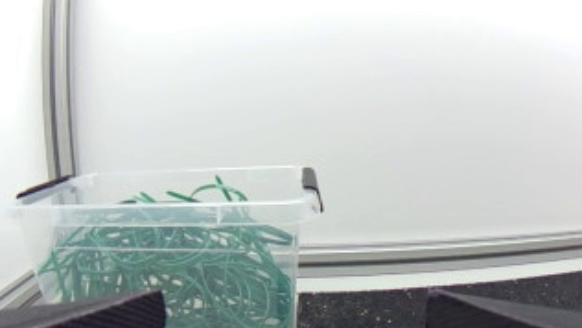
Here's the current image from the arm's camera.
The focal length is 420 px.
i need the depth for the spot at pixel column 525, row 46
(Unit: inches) about 23.2 inches
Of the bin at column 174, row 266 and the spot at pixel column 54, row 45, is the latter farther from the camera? yep
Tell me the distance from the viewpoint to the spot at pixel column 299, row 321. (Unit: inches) about 17.2 inches
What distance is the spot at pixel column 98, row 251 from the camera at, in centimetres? about 31.7 centimetres
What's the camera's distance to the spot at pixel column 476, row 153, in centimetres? about 61.5 centimetres
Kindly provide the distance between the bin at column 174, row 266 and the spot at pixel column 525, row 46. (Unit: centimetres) about 61.4 centimetres
